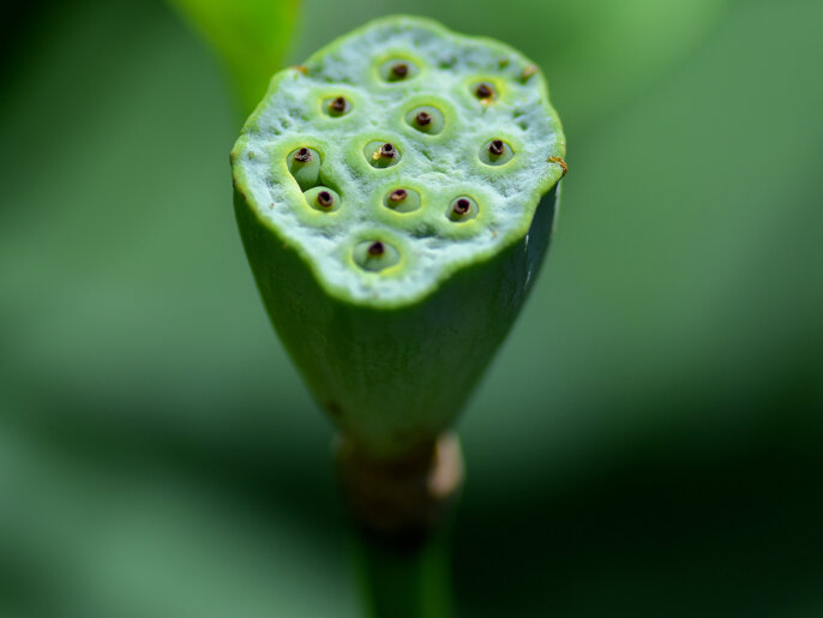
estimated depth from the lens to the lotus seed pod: 330 millimeters
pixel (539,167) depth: 338 millimeters
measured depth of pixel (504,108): 354 millimeters
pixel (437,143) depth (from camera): 348 millimeters
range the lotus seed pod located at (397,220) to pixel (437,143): 24 millimeters
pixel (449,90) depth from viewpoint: 359 millimeters
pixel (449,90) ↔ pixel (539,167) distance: 30 millimeters
